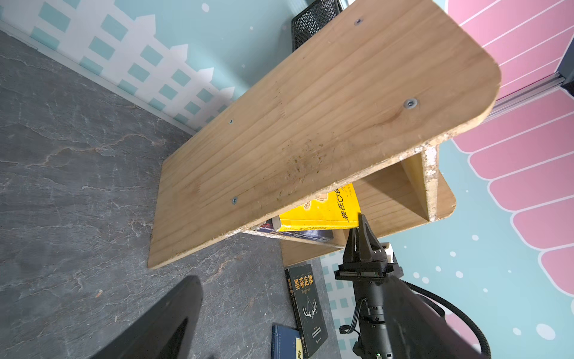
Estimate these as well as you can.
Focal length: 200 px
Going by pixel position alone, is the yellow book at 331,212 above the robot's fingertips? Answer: Yes.
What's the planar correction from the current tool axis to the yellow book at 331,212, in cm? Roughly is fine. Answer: 7cm right / 11cm down.
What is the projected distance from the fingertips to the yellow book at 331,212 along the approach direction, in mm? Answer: About 206mm.
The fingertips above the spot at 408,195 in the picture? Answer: No.
